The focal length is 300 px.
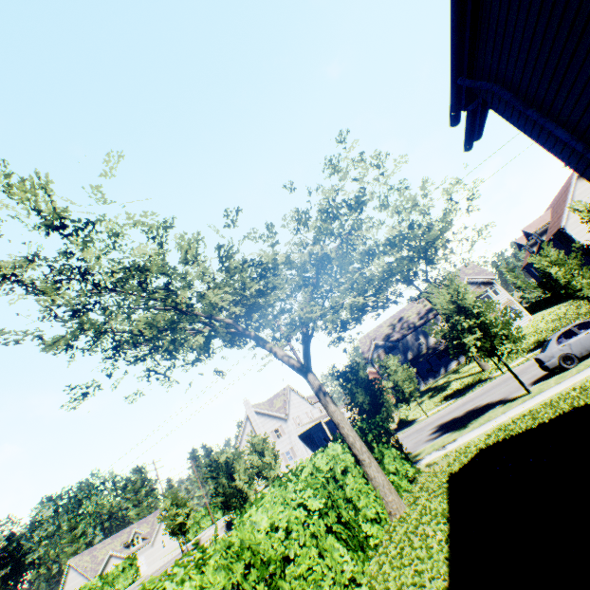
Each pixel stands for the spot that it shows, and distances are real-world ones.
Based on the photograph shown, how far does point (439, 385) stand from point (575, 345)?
2211 cm

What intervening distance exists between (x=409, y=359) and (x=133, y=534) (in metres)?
58.7

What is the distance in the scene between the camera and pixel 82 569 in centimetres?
4868

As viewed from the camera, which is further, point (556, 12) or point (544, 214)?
point (544, 214)

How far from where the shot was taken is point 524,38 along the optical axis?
14.8 feet

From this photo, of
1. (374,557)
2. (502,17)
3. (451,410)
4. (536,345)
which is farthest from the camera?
(536,345)

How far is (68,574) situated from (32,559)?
47201 millimetres

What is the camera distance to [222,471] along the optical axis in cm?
2174

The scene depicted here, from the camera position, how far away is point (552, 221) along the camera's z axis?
39.0m

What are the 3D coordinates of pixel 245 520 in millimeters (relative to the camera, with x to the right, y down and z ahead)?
(-882, 3981, 5334)

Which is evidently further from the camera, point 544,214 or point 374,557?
point 544,214

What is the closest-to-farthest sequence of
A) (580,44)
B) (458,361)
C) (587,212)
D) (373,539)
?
(580,44) → (373,539) → (587,212) → (458,361)

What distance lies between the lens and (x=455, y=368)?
38.7m

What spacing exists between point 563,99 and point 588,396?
1073cm

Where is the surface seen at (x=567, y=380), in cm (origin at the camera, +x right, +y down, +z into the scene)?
(1199, 378, 1321)

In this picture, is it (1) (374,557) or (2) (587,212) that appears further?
(2) (587,212)

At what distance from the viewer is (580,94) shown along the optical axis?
435 centimetres

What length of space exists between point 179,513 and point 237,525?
38498 millimetres

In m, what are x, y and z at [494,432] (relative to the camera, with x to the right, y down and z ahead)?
(8.56, 5.88, 12.89)

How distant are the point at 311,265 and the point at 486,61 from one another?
7.74 metres

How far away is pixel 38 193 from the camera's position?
6.95m

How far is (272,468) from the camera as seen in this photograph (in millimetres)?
30809

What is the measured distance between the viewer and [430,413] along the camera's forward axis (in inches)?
1078
